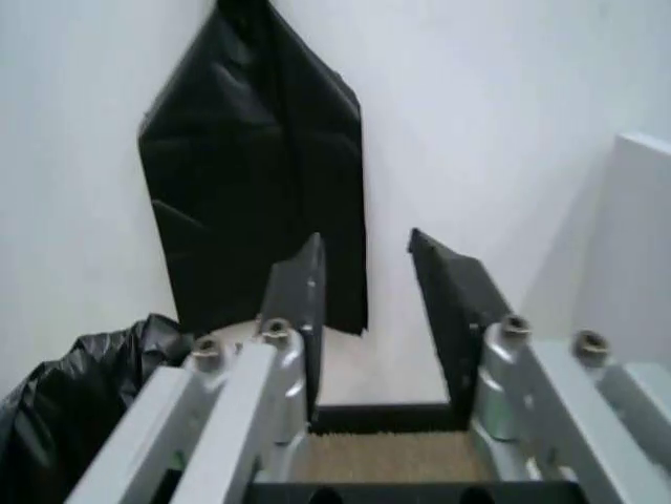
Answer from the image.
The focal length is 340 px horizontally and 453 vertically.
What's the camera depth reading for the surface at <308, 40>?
Roughly 44.9 cm
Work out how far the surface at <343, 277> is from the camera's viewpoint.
Roughly 50.4 cm
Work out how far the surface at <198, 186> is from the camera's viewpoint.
Roughly 47.4 cm
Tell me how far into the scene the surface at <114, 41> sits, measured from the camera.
Roughly 45.6 cm
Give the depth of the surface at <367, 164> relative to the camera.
Roughly 50.1 cm
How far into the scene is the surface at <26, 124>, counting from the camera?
Roughly 49.6 cm
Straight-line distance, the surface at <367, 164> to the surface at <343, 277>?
Roughly 12.9 cm
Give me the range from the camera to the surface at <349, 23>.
Roughly 44.0 cm
